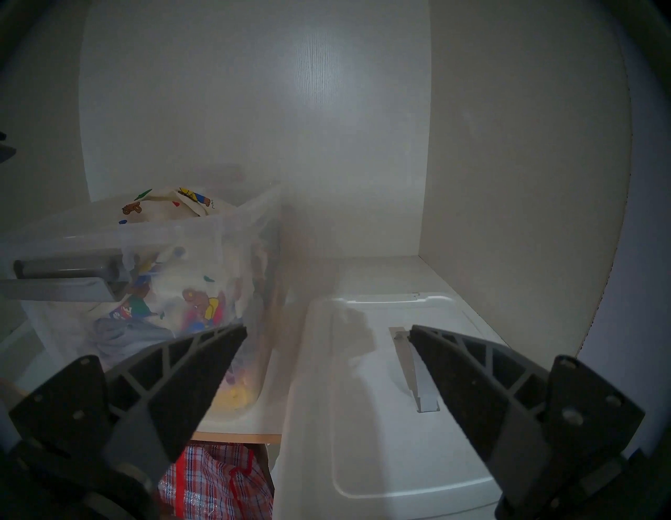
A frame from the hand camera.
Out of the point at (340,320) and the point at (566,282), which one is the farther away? The point at (340,320).
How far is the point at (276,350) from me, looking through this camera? 14.5 inches.
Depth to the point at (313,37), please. 21.2 inches.
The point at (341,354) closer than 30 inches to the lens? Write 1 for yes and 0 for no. 1
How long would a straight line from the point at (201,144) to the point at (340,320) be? 21.7 inches.
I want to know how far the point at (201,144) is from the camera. 23.9 inches.
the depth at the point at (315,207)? 26.9 inches.
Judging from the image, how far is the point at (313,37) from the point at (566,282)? 27.4 inches.
